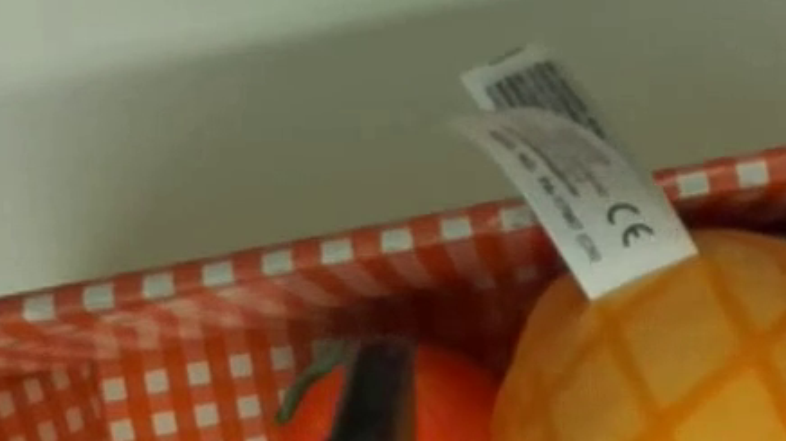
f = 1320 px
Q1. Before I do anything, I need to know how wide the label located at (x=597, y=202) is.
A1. About 1.7cm

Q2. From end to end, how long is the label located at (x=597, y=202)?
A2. About 3.4cm

